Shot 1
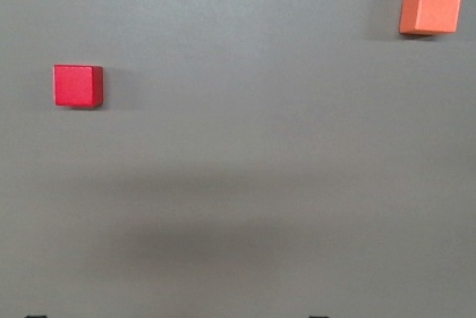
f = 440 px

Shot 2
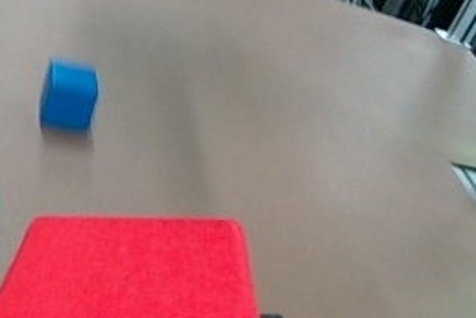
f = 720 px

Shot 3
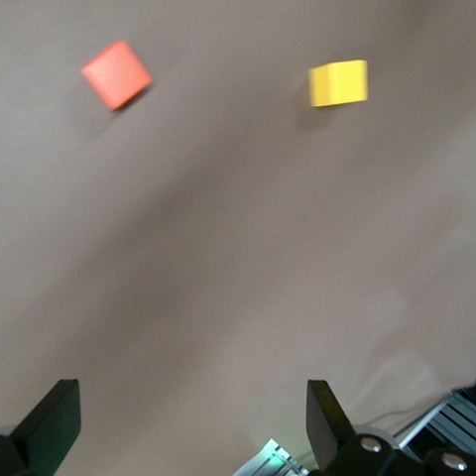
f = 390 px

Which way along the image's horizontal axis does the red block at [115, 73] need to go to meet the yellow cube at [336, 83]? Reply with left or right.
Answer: right
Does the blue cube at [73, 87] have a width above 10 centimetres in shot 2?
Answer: no
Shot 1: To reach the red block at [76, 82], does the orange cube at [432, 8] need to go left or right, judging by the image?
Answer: left
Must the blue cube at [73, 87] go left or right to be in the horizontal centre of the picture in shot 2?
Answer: right
